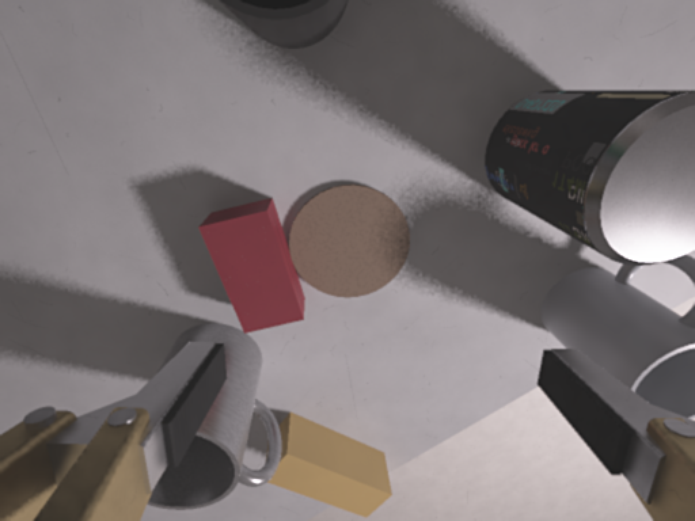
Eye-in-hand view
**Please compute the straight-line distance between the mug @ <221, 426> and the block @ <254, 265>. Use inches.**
3.9 in

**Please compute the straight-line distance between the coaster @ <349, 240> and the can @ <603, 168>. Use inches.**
6.2 in

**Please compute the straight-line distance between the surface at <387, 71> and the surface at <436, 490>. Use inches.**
61.7 in

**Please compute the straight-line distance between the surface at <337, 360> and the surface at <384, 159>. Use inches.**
6.8 in

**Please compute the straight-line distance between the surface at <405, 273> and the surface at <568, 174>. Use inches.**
5.5 in

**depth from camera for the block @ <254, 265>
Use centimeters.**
23.6 cm

